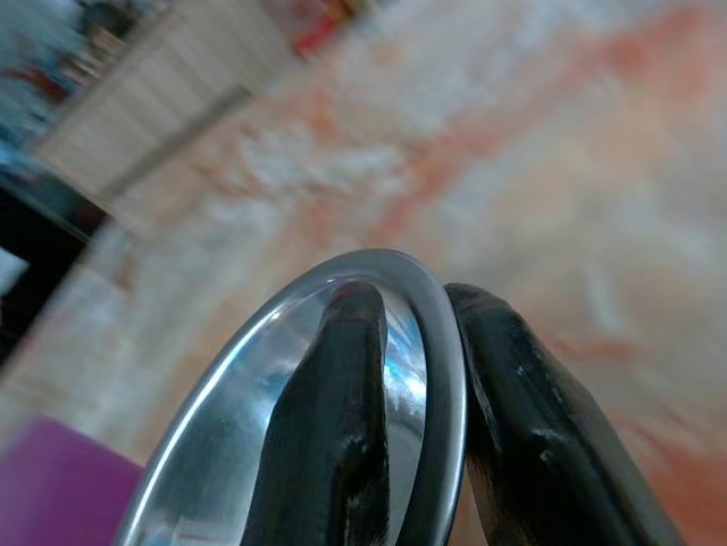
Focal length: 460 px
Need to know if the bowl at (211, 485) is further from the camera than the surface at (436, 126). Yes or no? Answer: No
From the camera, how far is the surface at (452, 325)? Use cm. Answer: 8.1cm, roughly.
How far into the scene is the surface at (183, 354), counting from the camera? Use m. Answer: 0.328m from the camera.
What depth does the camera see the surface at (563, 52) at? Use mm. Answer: Roughly 268mm.
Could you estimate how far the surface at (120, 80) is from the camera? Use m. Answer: The camera is 0.901m from the surface at (120, 80).
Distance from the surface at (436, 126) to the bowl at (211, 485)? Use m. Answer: That's roughly 0.247m.
